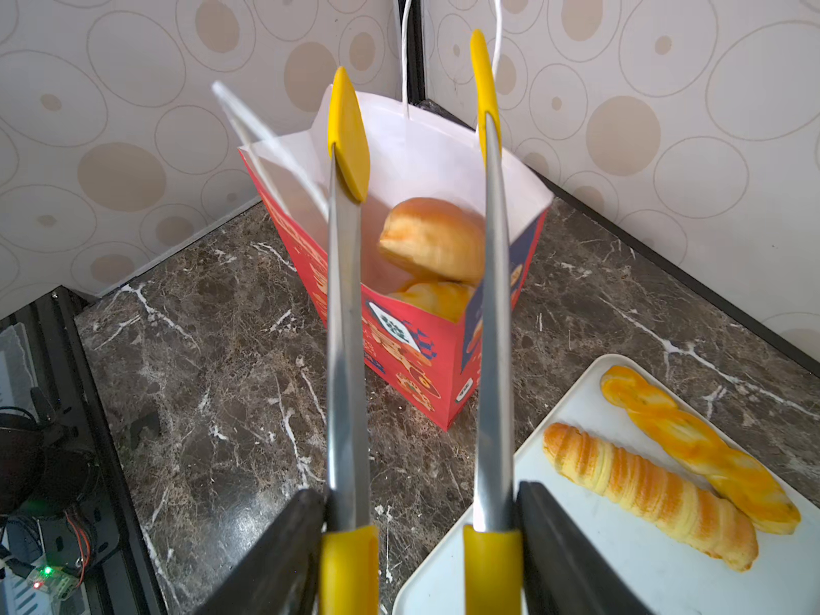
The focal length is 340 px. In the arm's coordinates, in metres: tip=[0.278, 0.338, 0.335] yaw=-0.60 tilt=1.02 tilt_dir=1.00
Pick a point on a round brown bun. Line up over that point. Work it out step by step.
Round brown bun: at (433, 238)
Going straight down, the gripper lands at: (435, 528)
Gap right in the image ≈ 0.004 m
Gap up in the image ≈ 0.165 m
Image right, in the arm's axes = (cos(yaw), sin(yaw)) = (cos(-0.60), sin(-0.60)) = (0.825, -0.565)
Image up, in the arm's axes = (-sin(yaw), cos(yaw)) = (0.565, 0.825)
Move = gap right · image right + gap up · image up = 0.004 · (0.825, -0.565) + 0.165 · (0.565, 0.825) = (0.097, 0.134) m
New position = tip + move = (0.278, 0.338) + (0.097, 0.134) = (0.375, 0.472) m
Distance to move = √(0.097² + 0.134²) = 0.165 m
Lined up already (within 0.02 m)? 0.165 ≥ 0.02, so no
